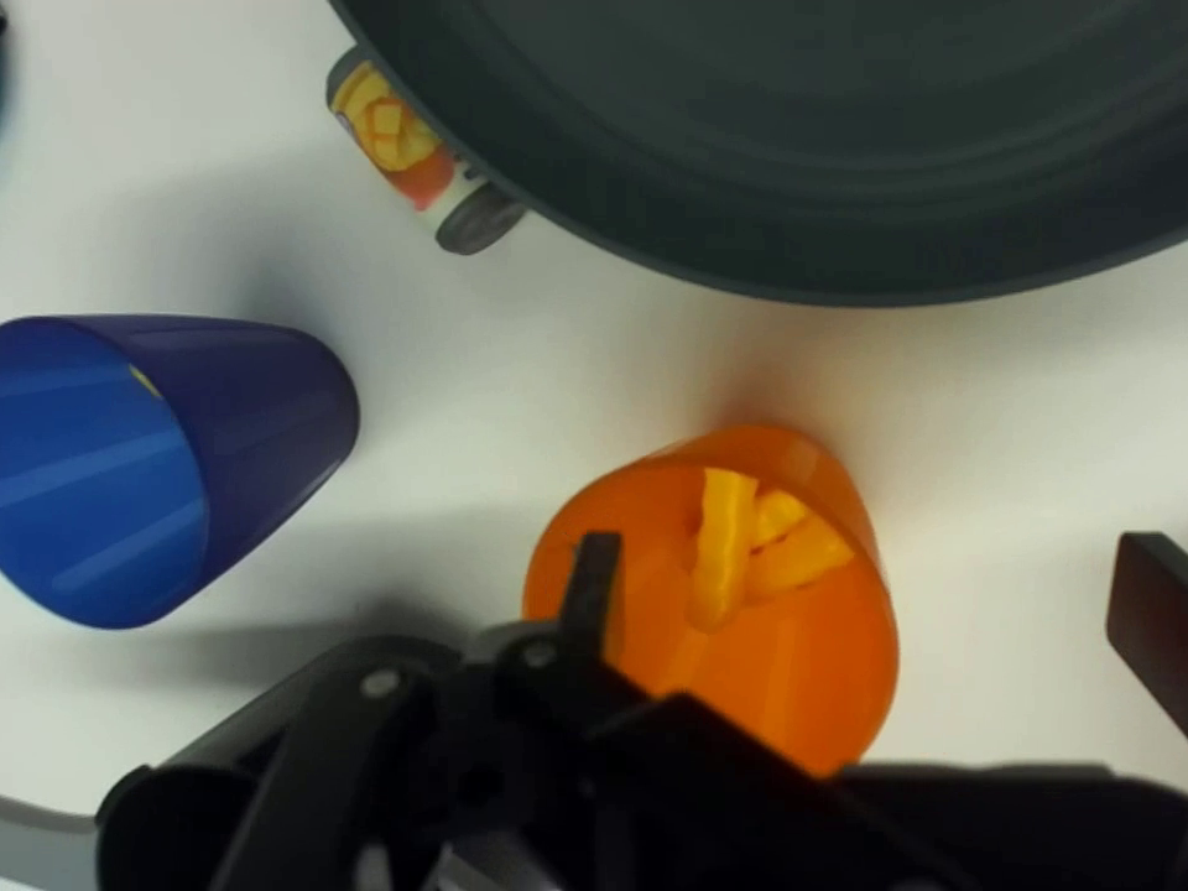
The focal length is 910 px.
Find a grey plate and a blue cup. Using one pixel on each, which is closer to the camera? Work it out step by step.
Grey plate: at (885, 136), depth ~ 19.6 cm
Blue cup: at (81, 484), depth ~ 25.3 cm
Compare the depths: 19.6 < 25.3
Closer to the camera: grey plate
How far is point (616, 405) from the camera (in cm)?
26.1
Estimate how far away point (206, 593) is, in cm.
32.0
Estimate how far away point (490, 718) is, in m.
0.11
